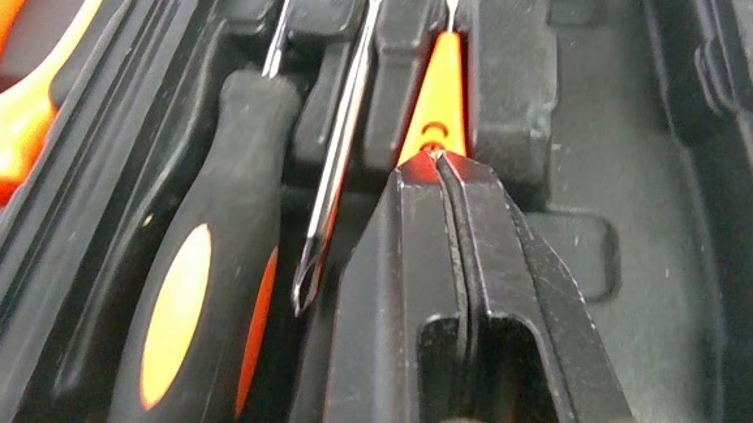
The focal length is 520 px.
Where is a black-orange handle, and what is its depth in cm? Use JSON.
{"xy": [190, 355], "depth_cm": 8.6}
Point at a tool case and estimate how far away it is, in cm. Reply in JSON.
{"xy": [631, 307], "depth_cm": 10.4}
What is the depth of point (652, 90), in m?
0.128
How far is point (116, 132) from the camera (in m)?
0.106
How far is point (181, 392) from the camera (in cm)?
8.3
